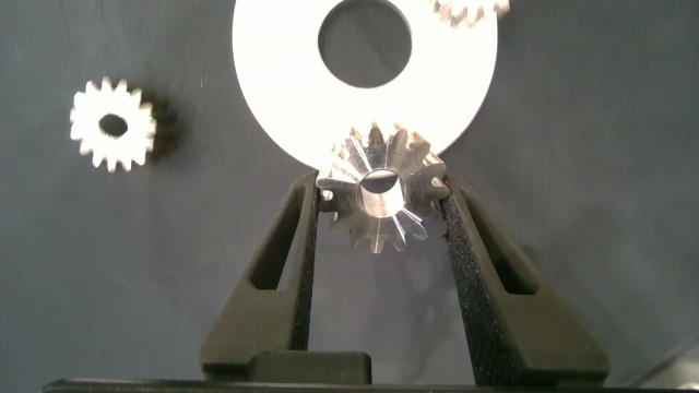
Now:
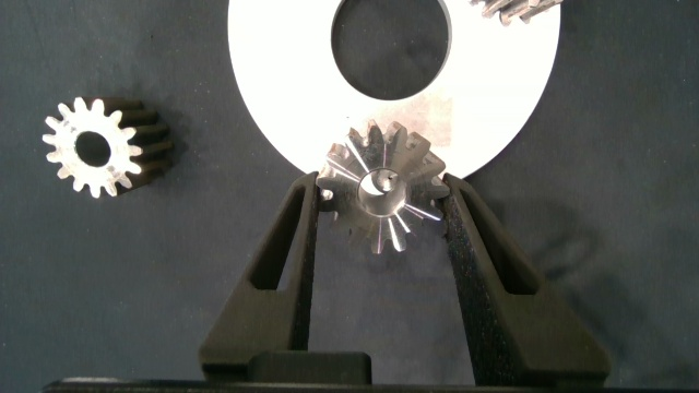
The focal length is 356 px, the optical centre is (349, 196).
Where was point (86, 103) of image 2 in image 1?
[111, 84]
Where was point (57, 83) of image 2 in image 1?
[80, 76]
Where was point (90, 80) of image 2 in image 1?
[110, 72]
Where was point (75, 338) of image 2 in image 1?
[75, 311]
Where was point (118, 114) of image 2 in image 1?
[138, 97]
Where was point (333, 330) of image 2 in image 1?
[315, 299]
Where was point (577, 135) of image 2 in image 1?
[517, 126]
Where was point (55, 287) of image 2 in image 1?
[60, 261]
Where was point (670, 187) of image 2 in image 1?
[592, 170]
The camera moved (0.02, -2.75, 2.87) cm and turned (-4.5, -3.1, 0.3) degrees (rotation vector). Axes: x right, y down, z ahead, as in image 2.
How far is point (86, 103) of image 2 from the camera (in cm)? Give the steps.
Same point in image 1: (111, 84)
Lens distortion: small
Corrected for the turn = (111, 84) rotated by (4.5, 3.1, -0.3) degrees = (131, 58)
Shift in x = 131 − 86 = 45 px
Pixels from centre = 131 − 349 = -218 px
Depth = (focal length × move right − pixels from centre × move ahead) ÷ shift = (356 × 0.02 − (-218) × 2.87) ÷ 45 = (7.12 − (-625.66)) ÷ 45 = 632.78 ÷ 45 = 14.1 cm
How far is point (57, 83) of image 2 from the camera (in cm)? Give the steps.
Same point in image 1: (80, 76)
Lens distortion: small
Corrected for the turn = (80, 76) rotated by (4.5, 3.1, -0.3) degrees = (101, 51)
Shift in x = 101 − 57 = 44 px
Pixels from centre = 101 − 349 = -248 px
Depth = (focal length × move right − pixels from centre × move ahead) ÷ shift = (356 × 0.02 − (-248) × 2.87) ÷ 44 = (7.12 − (-711.76)) ÷ 44 = 718.88 ÷ 44 = 16.3 cm
